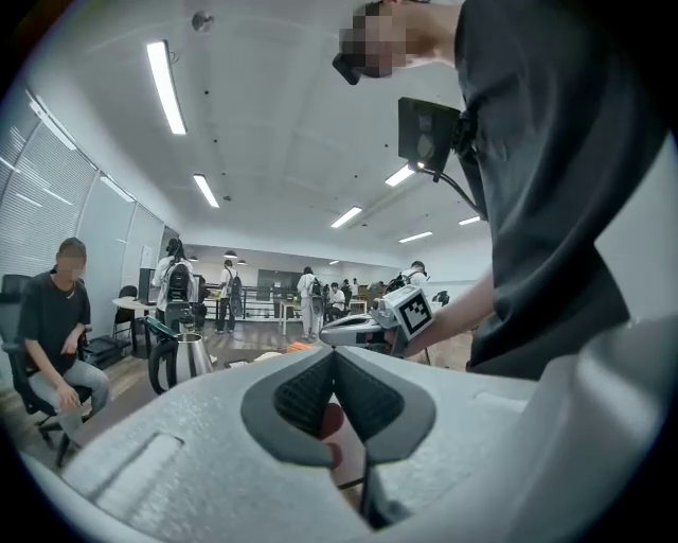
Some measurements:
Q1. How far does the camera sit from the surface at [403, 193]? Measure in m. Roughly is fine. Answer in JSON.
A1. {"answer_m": 3.7}

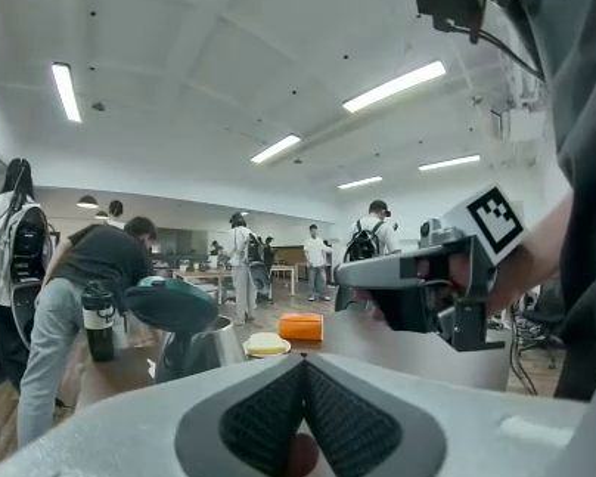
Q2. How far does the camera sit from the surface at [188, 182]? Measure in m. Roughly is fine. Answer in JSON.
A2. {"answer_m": 4.4}

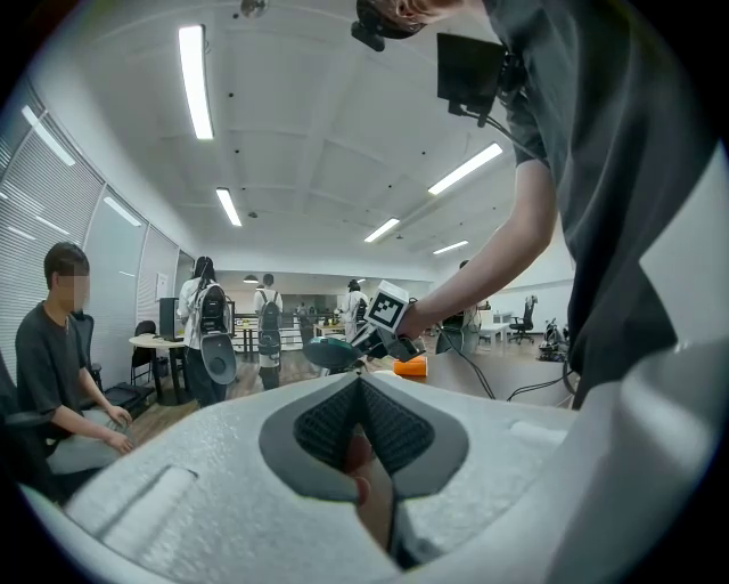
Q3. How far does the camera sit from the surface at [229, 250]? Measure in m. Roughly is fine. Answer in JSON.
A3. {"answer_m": 3.8}

